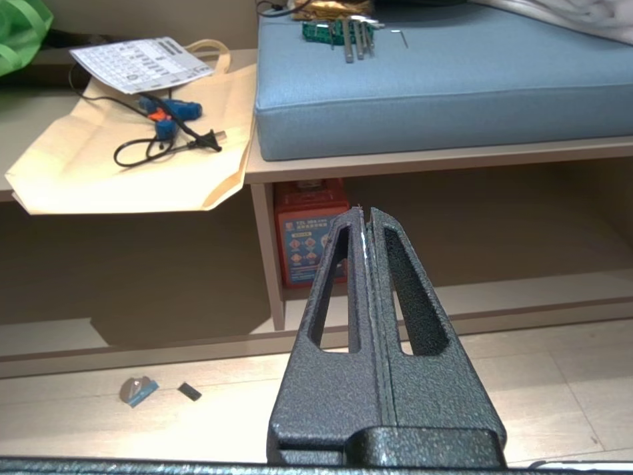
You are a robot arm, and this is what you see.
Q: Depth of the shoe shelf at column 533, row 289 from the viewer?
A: 868 millimetres
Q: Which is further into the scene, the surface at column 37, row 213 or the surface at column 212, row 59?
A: the surface at column 212, row 59
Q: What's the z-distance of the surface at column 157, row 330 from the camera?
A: 834 millimetres
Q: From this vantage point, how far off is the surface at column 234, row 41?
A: 951 millimetres
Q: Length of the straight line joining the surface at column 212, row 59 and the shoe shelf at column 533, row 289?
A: 808 millimetres
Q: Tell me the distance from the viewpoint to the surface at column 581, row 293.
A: 857 millimetres
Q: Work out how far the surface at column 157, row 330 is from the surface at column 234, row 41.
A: 629 millimetres
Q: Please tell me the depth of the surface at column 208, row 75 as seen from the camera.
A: 830 millimetres
